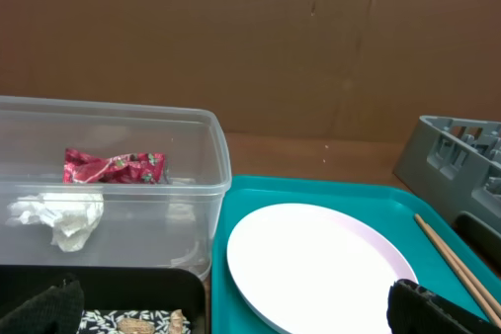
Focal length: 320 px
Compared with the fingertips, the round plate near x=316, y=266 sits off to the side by 83 mm to the right.
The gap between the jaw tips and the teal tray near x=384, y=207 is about 419 mm.
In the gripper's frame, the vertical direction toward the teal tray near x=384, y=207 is down.
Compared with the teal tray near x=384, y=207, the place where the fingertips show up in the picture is lower.
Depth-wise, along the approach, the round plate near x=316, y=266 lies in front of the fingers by 187 mm.
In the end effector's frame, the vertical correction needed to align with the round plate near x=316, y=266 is 154 mm down.
